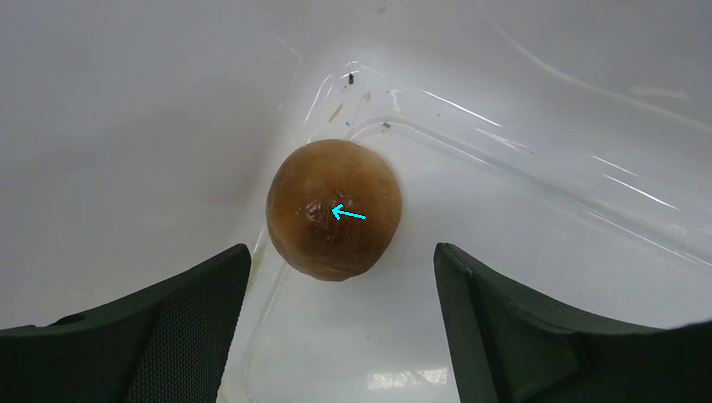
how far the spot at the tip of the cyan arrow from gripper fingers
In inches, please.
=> 1.2
